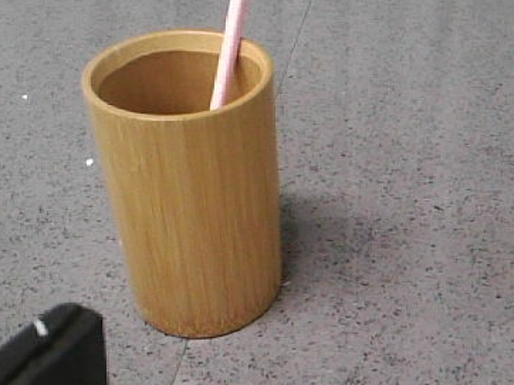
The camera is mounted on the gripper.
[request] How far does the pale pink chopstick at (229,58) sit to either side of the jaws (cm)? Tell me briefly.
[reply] 4.5 centimeters to the left.
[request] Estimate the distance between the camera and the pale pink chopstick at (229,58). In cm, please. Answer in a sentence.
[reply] The pale pink chopstick at (229,58) sits about 31.7 centimeters away.
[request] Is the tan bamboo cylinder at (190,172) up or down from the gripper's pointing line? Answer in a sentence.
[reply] For pointing at the tan bamboo cylinder at (190,172), the required vertical shift in the tool frame is down.
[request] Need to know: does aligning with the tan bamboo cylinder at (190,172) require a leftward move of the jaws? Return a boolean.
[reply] True
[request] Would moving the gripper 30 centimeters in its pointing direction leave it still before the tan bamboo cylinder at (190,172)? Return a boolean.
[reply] False
